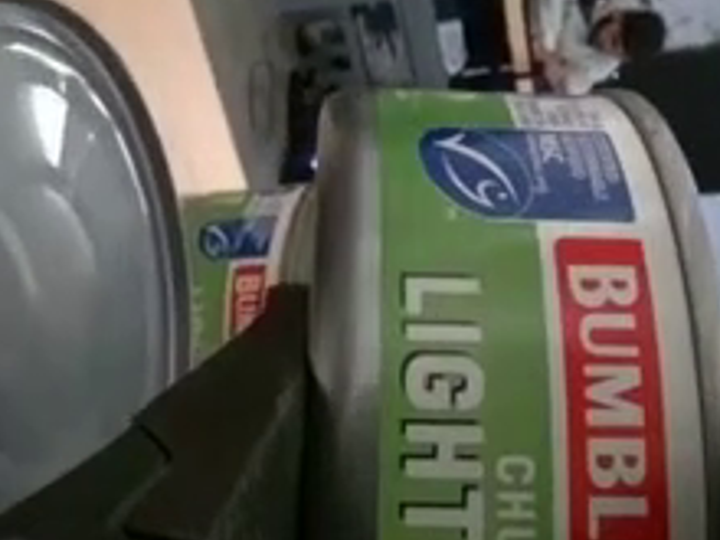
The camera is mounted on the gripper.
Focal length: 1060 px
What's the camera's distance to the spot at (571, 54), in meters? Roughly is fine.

around 3.38 meters

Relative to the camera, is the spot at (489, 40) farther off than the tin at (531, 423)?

yes

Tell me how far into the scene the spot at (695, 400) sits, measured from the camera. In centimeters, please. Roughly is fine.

around 9 centimeters

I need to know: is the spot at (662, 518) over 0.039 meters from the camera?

yes

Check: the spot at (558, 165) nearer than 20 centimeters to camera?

yes

